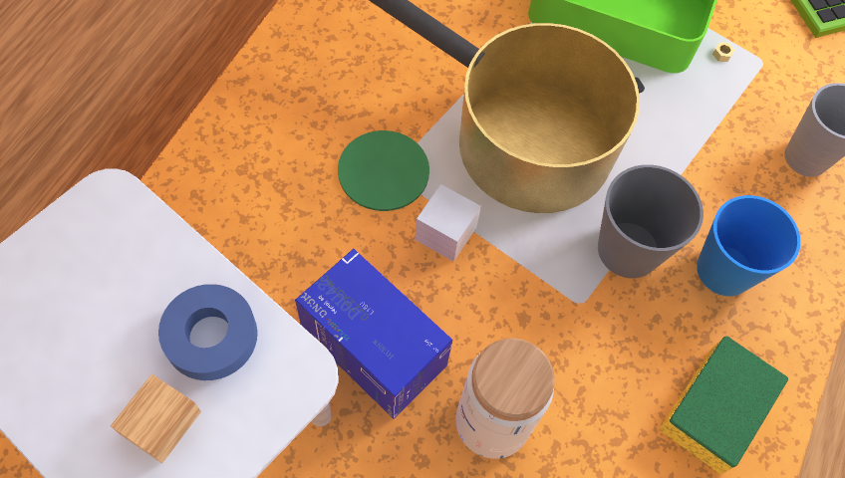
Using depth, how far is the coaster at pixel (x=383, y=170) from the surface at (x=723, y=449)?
That's roughly 16.5 inches.

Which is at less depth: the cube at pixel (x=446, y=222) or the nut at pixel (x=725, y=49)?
The cube, I think.

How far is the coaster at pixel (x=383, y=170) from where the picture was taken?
34.8 inches from the camera.

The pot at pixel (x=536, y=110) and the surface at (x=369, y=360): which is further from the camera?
The more distant is the pot at pixel (x=536, y=110).

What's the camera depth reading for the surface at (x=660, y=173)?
Depth: 31.6 inches.

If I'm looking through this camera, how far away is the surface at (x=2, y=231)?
Somewhere near 35.0 inches.

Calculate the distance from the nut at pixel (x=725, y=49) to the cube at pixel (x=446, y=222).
That's roughly 16.3 inches.

